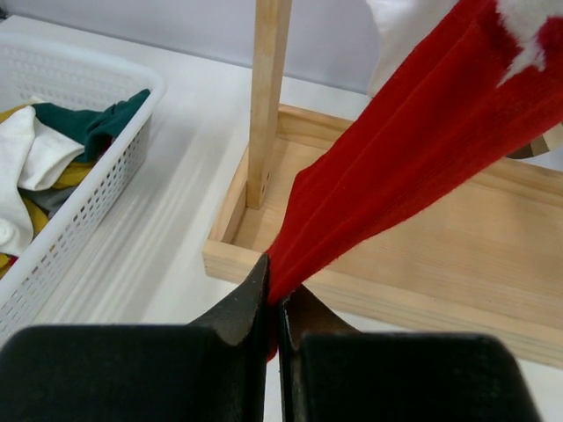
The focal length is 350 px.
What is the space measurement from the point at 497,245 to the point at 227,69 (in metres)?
0.479

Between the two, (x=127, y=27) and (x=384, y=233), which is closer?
(x=384, y=233)

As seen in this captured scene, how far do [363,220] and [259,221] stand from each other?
32.3 cm

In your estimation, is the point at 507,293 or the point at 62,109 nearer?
the point at 507,293

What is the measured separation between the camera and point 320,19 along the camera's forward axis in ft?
1.712

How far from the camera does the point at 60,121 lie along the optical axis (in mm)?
395

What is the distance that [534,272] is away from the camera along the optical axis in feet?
1.303

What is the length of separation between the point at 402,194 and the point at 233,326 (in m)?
0.047

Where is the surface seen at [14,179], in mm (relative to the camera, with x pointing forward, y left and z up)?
(330, 258, 33)

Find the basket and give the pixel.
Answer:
[88, 202]

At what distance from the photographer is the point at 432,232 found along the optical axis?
0.415 m

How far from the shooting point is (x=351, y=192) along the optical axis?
8.3 cm

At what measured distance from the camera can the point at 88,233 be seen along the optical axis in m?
0.351

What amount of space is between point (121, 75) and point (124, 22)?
298 millimetres

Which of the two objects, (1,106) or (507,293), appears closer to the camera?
(507,293)

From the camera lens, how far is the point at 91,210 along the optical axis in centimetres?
32.6

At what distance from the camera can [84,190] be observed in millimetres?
280

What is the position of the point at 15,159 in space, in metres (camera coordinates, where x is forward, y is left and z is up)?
(0.340, 0.266, 0.054)

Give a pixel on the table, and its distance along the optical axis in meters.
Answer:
[177, 255], 0.369 meters
